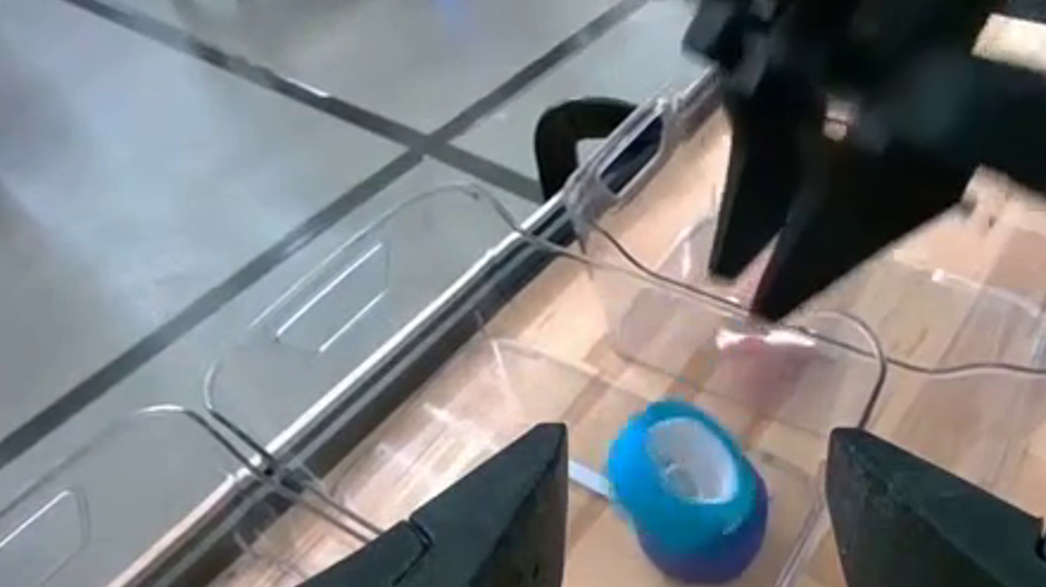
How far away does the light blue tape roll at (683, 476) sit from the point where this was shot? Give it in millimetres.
338
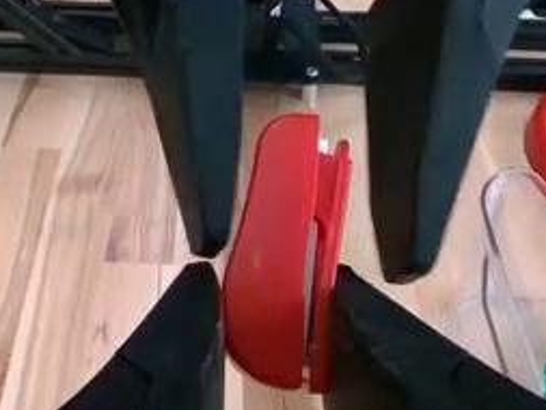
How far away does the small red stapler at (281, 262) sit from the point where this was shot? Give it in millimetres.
96
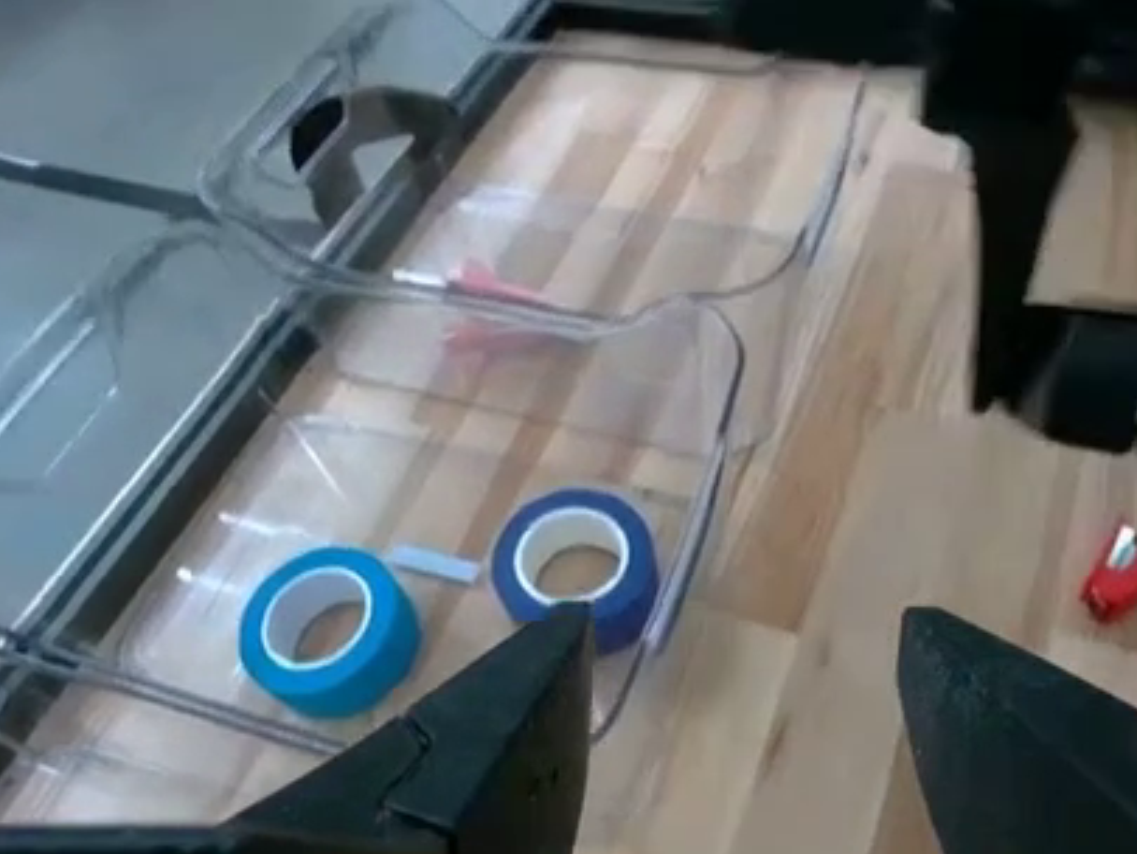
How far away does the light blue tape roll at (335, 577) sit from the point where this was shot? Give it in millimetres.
354
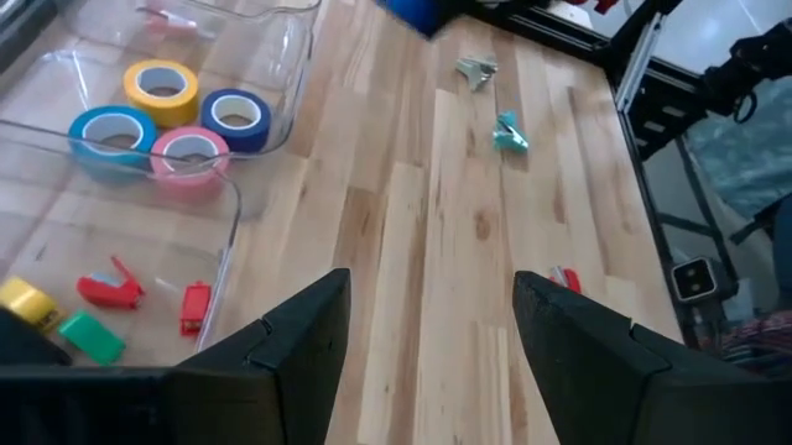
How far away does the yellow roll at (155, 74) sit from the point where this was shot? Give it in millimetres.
378
